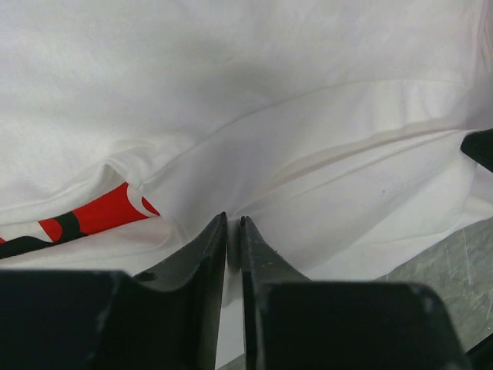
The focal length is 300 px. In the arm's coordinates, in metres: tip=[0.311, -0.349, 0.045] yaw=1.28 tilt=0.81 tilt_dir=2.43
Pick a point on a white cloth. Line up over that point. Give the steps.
White cloth: at (309, 117)
Spot straight below the gripper: (225, 216)
Error right in the picture: about 0.054 m
Error up in the picture: about 0.055 m
Picture right, in the arm's axes = (cos(yaw), sin(yaw)) = (cos(1.28), sin(1.28)) = (0.287, 0.958)
Picture up, in the arm's axes = (-sin(yaw), cos(yaw)) = (-0.958, 0.287)
Move = error right * picture right + error up * picture up = 0.054 * (0.287, 0.958) + 0.055 * (-0.958, 0.287) = (-0.037, 0.068) m
Goal = tip + move = (0.311, -0.349) + (-0.037, 0.068) = (0.274, -0.281) m
Length of the move = sqrt((-0.037)^2 + 0.068^2) = 0.077 m
Lined up before moving (within 0.02 m)? 0.077 >= 0.02, so no
